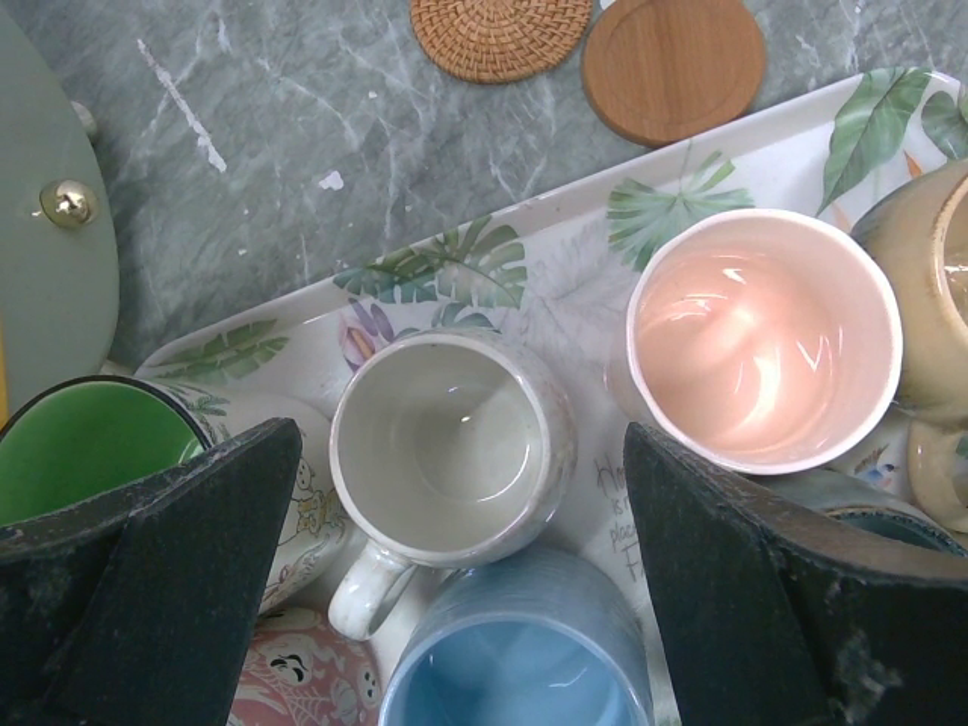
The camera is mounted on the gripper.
<question>What depth direction, closer to the camera or farther from it, takes the tray at 542,271 to the tan cup at 915,233?</question>
<answer>closer</answer>
<question>Going by the image alone, is the tray at 542,271 on the right or the left of the tan cup at 915,233?</question>
<answer>left</answer>
